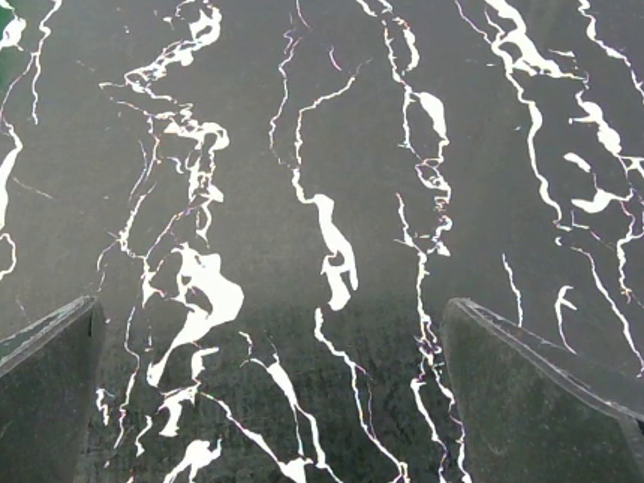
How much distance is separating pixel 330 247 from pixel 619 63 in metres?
0.168

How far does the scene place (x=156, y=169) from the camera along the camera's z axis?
258 mm

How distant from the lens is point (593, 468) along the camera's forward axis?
0.268 feet

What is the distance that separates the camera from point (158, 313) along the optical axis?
0.225 metres

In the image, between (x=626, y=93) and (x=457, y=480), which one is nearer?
(x=457, y=480)

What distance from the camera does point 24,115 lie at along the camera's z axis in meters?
0.274

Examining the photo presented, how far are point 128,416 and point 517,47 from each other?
0.242 m

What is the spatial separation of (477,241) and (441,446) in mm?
82

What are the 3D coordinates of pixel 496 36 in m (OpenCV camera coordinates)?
(0.085, -0.101, 0.293)

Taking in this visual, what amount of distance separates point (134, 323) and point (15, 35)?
187 millimetres

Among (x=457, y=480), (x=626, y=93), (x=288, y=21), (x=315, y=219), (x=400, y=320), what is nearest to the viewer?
(x=457, y=480)

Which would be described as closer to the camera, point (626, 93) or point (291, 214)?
point (291, 214)

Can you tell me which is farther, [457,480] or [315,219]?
[315,219]

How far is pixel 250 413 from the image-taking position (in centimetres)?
20.7

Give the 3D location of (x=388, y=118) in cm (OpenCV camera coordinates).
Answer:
(3.0, -5.6, 26.9)

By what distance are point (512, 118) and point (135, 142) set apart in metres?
0.171

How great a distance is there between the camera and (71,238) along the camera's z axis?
24.1cm

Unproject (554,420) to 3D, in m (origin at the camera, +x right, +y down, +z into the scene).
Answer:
(0.036, 0.028, 0.093)

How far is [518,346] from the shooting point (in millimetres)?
111

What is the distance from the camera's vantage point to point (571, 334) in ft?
0.724

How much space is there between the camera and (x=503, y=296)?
0.228m

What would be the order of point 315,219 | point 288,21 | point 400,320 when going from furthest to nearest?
point 288,21
point 315,219
point 400,320

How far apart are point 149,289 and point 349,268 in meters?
0.080
